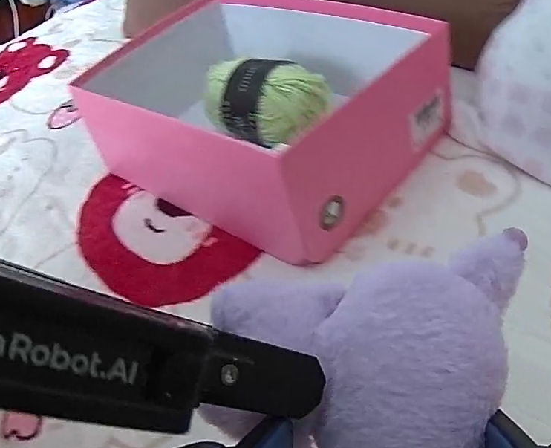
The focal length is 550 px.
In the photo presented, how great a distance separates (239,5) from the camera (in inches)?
22.47

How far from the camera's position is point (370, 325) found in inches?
5.26

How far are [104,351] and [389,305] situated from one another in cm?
7.6

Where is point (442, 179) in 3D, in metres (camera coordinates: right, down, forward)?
(0.134, -0.038, 0.436)

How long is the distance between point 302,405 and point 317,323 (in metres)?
0.028

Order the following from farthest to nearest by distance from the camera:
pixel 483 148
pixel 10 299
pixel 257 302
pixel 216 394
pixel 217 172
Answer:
pixel 483 148
pixel 217 172
pixel 257 302
pixel 216 394
pixel 10 299

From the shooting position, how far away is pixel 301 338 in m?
0.153

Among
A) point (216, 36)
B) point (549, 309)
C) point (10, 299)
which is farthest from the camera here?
point (216, 36)

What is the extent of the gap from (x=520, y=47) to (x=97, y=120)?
0.371 metres

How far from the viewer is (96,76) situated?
514 millimetres

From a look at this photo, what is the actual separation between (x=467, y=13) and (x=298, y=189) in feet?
0.933

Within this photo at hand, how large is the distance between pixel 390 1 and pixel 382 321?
1.585 ft

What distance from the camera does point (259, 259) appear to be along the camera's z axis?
16.63 inches

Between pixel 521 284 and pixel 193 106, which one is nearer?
pixel 521 284

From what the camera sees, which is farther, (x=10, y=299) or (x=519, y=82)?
(x=519, y=82)

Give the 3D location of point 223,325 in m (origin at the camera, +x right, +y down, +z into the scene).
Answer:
(-0.017, 0.032, 0.178)

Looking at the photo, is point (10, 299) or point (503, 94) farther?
point (503, 94)

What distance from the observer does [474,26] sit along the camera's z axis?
1.620 feet

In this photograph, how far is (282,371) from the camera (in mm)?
126

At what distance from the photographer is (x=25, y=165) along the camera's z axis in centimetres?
61.9

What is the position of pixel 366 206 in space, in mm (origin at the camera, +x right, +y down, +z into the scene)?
(69, -14, 421)

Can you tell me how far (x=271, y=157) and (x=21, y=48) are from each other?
0.818 metres

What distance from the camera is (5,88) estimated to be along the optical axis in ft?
2.653
